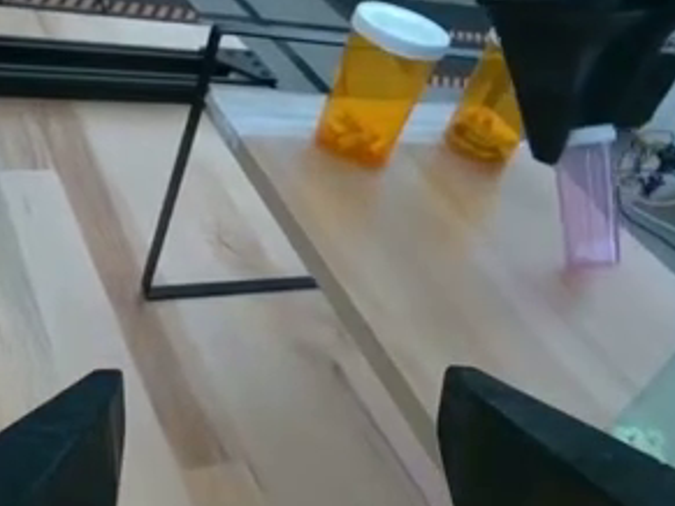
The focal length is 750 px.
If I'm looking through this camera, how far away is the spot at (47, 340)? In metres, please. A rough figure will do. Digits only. 0.40
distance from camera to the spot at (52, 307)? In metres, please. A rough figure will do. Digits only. 0.42
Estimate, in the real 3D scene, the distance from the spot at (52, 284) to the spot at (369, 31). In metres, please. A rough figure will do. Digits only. 0.24
